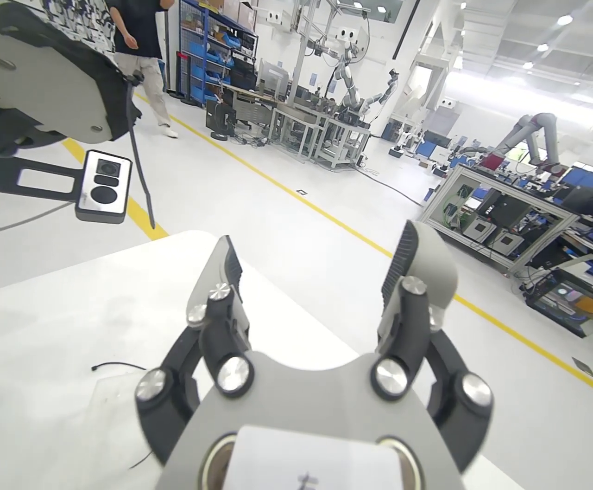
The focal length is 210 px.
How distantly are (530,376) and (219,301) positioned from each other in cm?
226.3

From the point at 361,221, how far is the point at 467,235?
1467mm

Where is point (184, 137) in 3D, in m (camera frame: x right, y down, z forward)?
(-1.858, -1.304, 2.937)

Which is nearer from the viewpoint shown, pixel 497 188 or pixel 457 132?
pixel 497 188

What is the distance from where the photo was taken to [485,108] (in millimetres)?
4984

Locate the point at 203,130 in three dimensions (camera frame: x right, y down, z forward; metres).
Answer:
(-1.841, -1.634, 3.417)

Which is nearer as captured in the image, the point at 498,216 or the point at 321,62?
the point at 498,216

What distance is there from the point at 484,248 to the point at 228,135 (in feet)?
13.83

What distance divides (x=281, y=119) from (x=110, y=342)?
4420 mm

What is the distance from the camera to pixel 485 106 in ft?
16.34

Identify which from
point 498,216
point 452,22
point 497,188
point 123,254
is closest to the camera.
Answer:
point 123,254

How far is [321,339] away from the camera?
0.43 metres

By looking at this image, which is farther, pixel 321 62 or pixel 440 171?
pixel 440 171

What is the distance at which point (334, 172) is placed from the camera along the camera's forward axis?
3899 mm

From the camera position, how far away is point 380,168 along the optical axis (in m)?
5.14

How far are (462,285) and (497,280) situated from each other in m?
0.72

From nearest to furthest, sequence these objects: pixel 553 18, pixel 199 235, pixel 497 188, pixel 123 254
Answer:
1. pixel 123 254
2. pixel 199 235
3. pixel 497 188
4. pixel 553 18

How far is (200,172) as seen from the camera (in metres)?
2.30

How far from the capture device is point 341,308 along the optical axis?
142.3 cm

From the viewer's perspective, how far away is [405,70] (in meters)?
5.03

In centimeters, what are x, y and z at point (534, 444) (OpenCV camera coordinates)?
(116.8, 113.8, 107.2)

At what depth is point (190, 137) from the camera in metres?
3.01

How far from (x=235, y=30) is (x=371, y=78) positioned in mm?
3003
